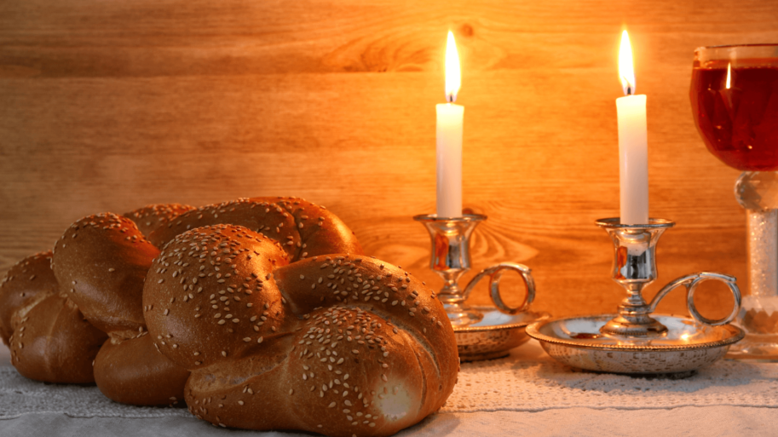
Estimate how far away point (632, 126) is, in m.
1.21
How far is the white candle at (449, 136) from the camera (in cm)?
126.3
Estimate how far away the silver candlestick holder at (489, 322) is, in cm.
126.9
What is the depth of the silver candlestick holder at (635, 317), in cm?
120.4
